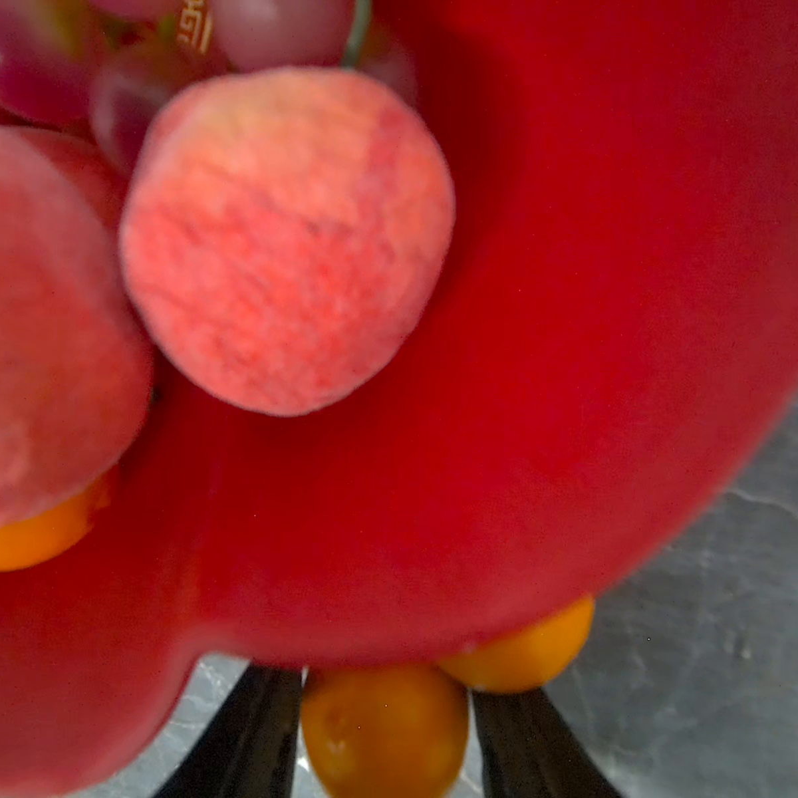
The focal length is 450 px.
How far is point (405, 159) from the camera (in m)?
0.04
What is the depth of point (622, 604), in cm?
8.7
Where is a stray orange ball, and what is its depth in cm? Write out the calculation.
Position in the image: (386, 719)
Opposite edges: (303, 731), (467, 731)
Apparent size = 467 - 303 = 164 px
Real size: about 2.9 cm
Distance = focal length * real size / apparent size = 450 * 2.9 / 164 = 8.0 cm
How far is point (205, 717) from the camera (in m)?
0.12
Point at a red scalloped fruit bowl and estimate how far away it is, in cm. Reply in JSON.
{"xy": [519, 477], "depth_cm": 4.3}
